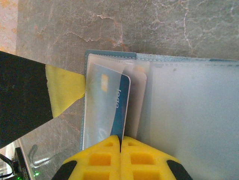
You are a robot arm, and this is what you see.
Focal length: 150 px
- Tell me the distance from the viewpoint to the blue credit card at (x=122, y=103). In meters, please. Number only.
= 0.089
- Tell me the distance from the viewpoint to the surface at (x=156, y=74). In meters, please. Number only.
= 0.082
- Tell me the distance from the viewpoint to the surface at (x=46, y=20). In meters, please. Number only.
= 0.221
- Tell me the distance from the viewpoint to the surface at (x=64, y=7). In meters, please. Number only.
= 0.175
